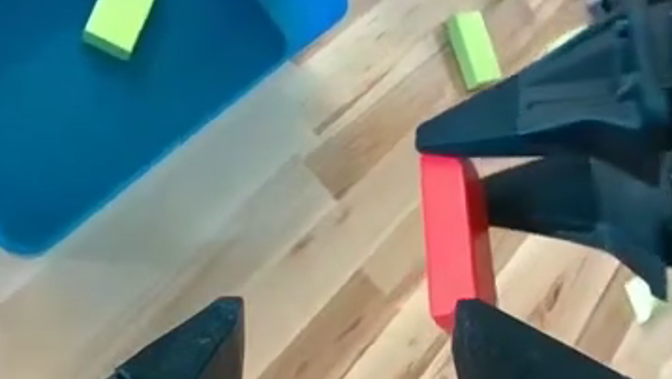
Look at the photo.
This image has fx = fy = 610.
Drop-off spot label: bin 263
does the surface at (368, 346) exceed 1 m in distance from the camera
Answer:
no
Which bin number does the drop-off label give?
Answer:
The drop-off label gives bin 263.
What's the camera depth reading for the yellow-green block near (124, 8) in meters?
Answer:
0.370 m
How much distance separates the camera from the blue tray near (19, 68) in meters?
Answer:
0.349 m
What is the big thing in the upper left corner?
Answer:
A blue tray
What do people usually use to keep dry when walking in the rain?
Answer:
An umbrella or raincoat
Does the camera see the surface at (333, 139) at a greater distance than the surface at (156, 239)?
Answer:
yes
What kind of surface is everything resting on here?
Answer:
Things are resting on a wood-look surface with light and brown planks.
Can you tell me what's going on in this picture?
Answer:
Dark gripper fingers are around a red block above a wood-look surface, with a blue tray and some yellow-green blocks nearby.
